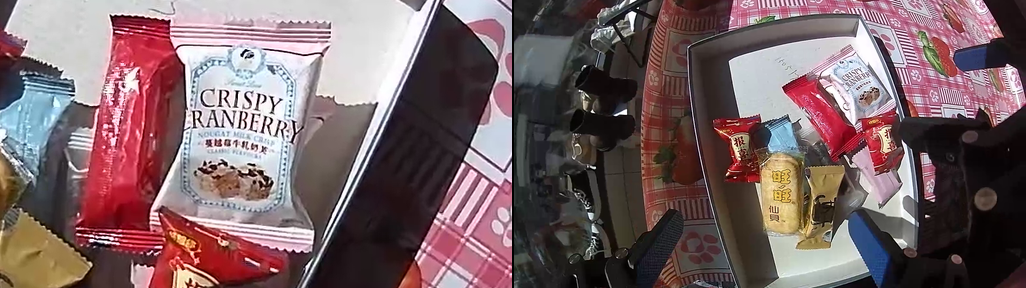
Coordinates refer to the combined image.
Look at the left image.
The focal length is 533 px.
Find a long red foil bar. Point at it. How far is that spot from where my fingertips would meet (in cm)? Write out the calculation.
Where the fingertips would meet: pixel (247, 280), depth ≈ 12.9 cm
Long red foil bar: pixel (128, 134), depth ≈ 21.3 cm
Ahead = object depth − fingertip depth = 21.3 − 12.9 = 8.4 cm
Right of the fingertips ≈ -4.8 cm
Down from the fingertips ≈ -3.6 cm
Straight-line distance = √(ahead² + right² + down²) = √(8.4² + (-4.8)² + (-3.6)²) = 10.3 cm
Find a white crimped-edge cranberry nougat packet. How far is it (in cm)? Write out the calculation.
Location: (246, 139)
Edge pixels: (230, 233), (251, 20)
Apparent span = √((251 − 230)² + (233 − 20)²) = 214 px
Actual span ≈ 8.2 cm
Distance = focal length × actual span ÷ apparent span = 533 × 8.2 ÷ 214 = 20.4 cm
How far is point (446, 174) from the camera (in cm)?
23.2
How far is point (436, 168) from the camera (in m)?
0.232
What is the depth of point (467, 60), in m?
0.231
